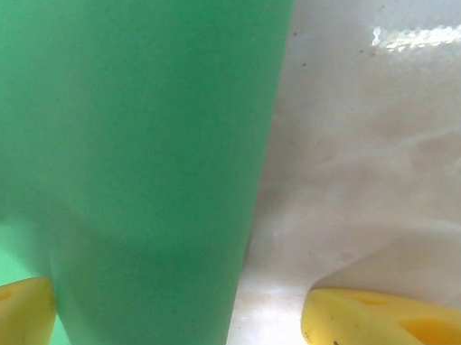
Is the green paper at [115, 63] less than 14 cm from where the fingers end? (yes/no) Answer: Yes
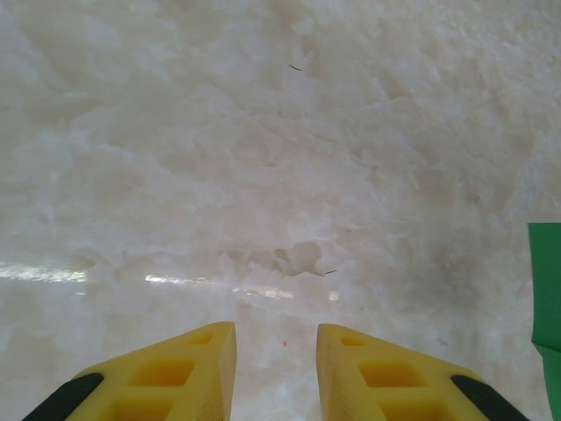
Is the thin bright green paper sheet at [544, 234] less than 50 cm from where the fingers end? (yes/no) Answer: Yes
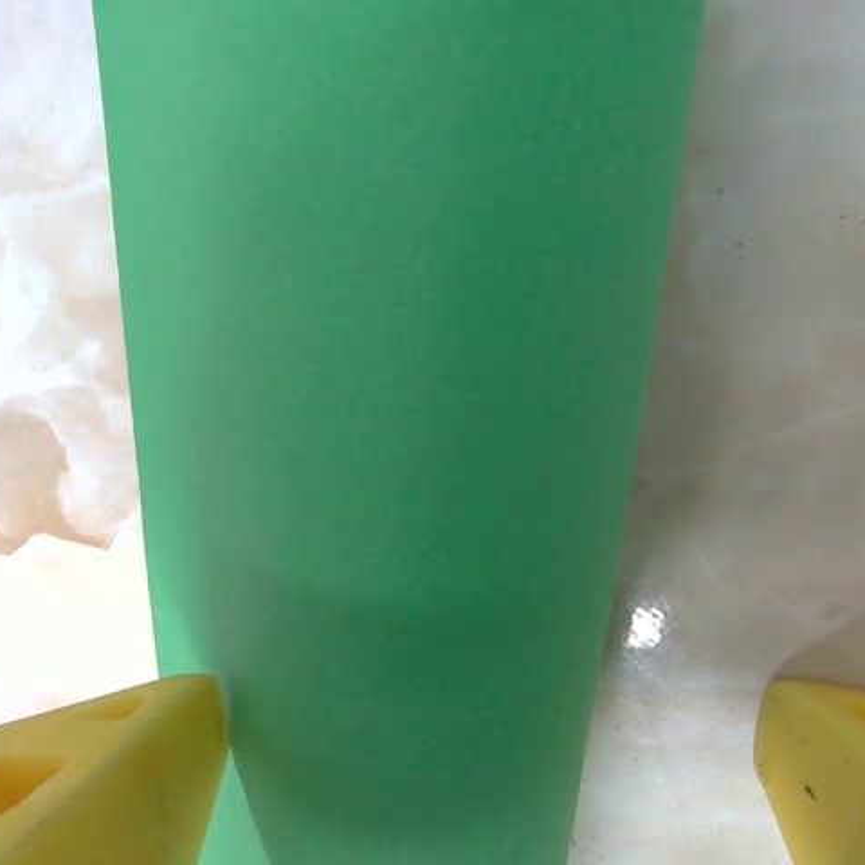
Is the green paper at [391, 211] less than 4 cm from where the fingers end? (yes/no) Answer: No
